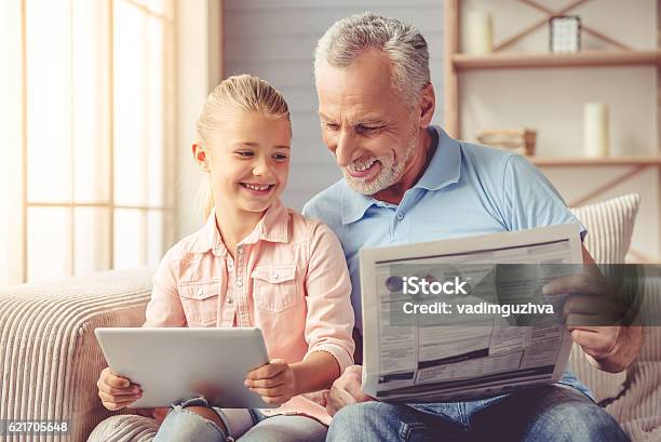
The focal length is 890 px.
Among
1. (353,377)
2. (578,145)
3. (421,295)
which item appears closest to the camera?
(421,295)

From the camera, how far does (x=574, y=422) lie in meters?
1.29

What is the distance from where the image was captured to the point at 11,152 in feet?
8.01

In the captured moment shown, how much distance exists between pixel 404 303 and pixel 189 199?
2.79m

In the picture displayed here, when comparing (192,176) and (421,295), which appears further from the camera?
(192,176)

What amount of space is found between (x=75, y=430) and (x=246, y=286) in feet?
1.26

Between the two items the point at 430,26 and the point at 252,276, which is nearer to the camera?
the point at 252,276

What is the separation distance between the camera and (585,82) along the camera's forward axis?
387cm

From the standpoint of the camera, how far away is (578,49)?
375 cm

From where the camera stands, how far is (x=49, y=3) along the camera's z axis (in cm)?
272

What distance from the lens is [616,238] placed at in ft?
6.66

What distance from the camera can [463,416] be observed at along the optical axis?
4.89 ft

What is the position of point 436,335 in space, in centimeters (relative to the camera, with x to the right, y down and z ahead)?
(15, 16, 126)

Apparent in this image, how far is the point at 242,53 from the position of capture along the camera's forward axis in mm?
4184

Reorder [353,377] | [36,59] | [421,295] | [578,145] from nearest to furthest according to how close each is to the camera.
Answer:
[421,295] → [353,377] → [36,59] → [578,145]

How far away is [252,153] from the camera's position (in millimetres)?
1596

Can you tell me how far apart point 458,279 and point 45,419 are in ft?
2.48

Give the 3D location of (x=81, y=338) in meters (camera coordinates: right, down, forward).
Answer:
(-0.43, 0.20, 1.52)

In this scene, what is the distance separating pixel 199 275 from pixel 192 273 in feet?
0.04

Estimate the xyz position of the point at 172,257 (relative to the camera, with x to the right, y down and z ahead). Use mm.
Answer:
(-298, 69, 1668)

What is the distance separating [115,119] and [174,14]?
2.95 ft

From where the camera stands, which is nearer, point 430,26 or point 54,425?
point 54,425

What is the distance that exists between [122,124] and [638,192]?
2.20 metres
